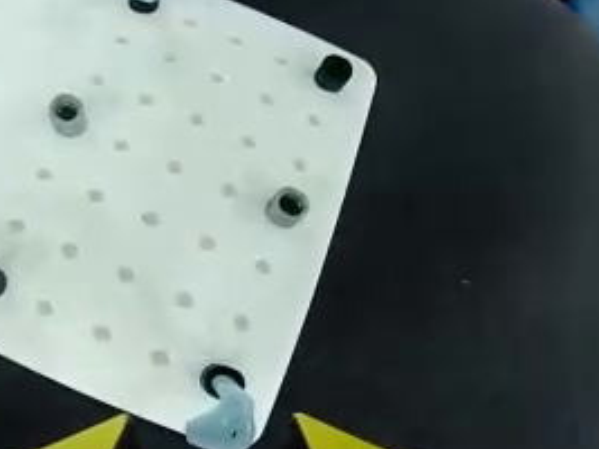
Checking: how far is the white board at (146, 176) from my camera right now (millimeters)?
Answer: The white board at (146, 176) lies at roughly 151 millimeters from the camera.
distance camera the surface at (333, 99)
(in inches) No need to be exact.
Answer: From the lens, the surface at (333, 99) is about 7 inches away.
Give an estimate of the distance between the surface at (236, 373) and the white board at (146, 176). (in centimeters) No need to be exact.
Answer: As the crow flies, the surface at (236, 373) to the white board at (146, 176) is 7 centimeters.
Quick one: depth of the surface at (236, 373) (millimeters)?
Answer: In camera coordinates, the surface at (236, 373) has a depth of 134 millimeters.
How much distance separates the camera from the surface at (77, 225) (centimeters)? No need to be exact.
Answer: Looking through the camera, the surface at (77, 225) is about 14 centimeters away.
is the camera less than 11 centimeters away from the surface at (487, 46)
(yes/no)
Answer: No
